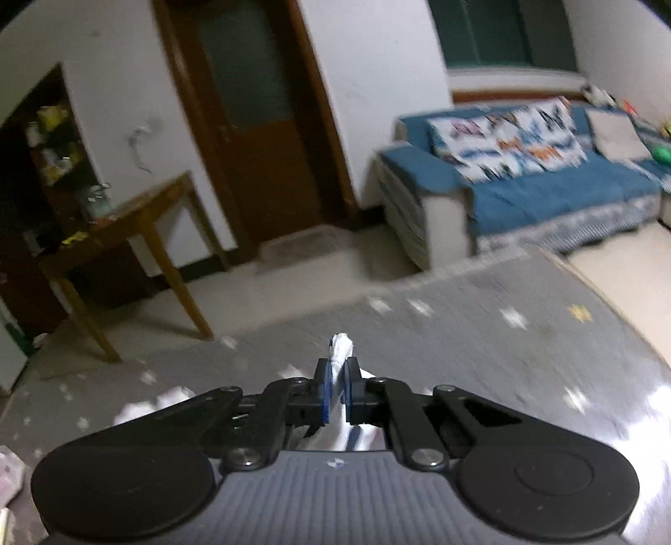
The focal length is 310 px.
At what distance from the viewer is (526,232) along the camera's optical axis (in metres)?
1.147

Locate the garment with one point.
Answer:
(342, 347)

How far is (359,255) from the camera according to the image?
5.806 feet

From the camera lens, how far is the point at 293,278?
1756mm

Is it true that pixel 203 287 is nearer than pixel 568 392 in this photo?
No

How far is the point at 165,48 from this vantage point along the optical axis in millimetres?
1240

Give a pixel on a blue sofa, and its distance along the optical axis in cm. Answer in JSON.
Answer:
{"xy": [545, 197], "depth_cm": 116.9}

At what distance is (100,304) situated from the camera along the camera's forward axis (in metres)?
2.346

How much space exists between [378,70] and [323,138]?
586 mm

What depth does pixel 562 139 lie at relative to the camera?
4.778 feet

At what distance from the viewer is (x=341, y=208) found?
2.123 meters

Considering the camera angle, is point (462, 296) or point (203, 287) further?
point (203, 287)

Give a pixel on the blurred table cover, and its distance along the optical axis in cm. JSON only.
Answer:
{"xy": [482, 335], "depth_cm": 28.5}

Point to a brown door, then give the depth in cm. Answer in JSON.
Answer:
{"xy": [260, 126], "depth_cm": 179.2}

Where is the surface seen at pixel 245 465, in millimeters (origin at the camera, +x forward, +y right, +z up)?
(52, -17, -35)

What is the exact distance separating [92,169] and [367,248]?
6.460ft

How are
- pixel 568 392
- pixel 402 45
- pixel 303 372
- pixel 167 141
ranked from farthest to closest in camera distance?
1. pixel 167 141
2. pixel 402 45
3. pixel 303 372
4. pixel 568 392

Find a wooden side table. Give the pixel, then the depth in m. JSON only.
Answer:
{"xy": [138, 218], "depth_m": 1.089}

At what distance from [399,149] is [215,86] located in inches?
50.43

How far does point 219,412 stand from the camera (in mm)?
74

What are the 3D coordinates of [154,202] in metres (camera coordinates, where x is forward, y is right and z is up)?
(1.217, -0.822, 0.399)

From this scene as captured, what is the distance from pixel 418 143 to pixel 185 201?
4.860ft
